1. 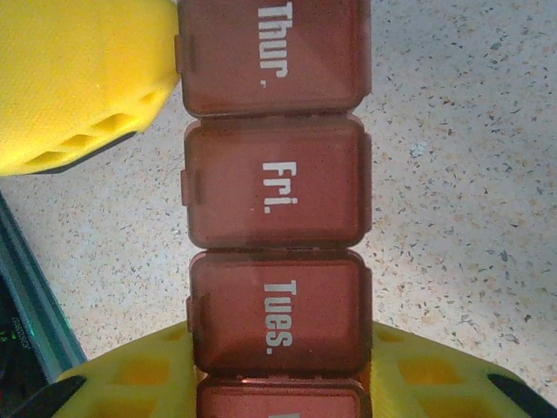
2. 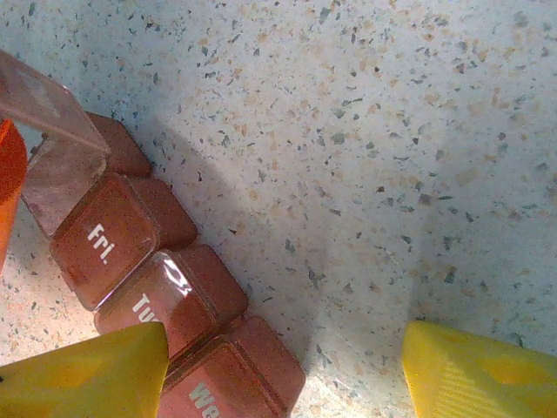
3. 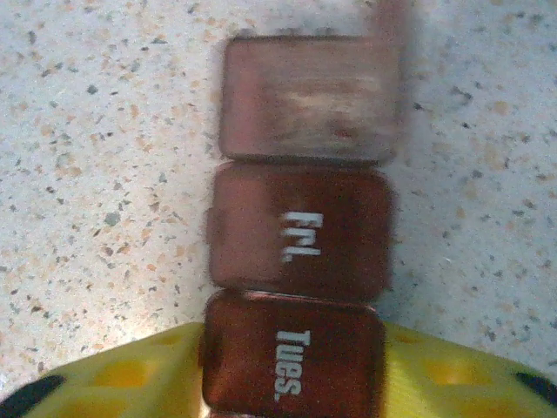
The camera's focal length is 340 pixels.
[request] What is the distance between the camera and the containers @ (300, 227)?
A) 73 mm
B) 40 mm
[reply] A
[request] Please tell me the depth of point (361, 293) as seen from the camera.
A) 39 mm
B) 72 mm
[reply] B
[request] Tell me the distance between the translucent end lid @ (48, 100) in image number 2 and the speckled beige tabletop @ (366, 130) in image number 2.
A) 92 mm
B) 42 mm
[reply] A
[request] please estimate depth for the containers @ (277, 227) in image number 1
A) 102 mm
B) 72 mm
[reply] B
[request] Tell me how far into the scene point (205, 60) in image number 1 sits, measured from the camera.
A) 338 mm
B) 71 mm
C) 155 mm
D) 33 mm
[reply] B
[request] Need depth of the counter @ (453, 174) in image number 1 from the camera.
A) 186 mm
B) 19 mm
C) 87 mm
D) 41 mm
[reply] A
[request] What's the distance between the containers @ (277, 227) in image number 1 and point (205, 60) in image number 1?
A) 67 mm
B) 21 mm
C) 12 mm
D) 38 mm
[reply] D
